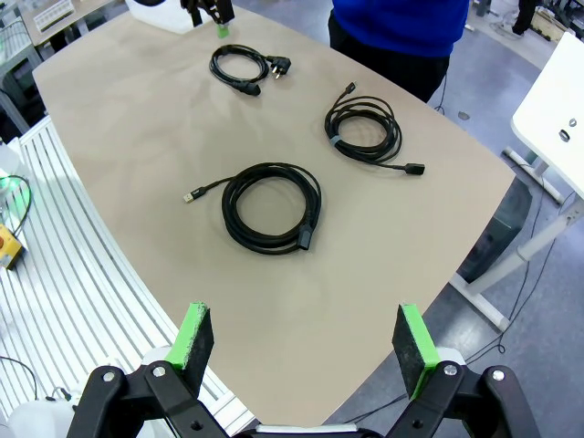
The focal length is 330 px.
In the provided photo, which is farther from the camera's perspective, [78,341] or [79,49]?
[79,49]

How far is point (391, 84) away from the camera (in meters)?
0.618

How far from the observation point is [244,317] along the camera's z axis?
0.413 m

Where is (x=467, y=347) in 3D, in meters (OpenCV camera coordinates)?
(0.718, 0.501, 1.175)

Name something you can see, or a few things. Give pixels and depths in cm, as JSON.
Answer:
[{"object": "chunky plug", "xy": [279, 64], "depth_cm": 60.7}, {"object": "small metal-tipped connector", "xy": [189, 197], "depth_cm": 49.0}]

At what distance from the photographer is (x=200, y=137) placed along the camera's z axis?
1.816 ft

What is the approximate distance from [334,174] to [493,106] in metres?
2.028

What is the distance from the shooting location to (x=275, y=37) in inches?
27.70

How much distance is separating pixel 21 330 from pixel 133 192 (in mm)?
445

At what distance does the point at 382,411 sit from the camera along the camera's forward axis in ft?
3.550

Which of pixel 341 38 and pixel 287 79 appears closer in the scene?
pixel 287 79

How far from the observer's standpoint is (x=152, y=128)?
1.866 ft

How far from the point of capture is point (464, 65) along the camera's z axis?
6.909 ft

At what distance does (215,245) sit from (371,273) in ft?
0.724

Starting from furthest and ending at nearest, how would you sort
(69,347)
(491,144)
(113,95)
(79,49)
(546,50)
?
(546,50), (491,144), (79,49), (113,95), (69,347)

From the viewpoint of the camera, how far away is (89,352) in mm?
516

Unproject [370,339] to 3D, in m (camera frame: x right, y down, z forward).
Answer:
(0.098, 0.145, 0.398)

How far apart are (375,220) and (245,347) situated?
0.255 metres
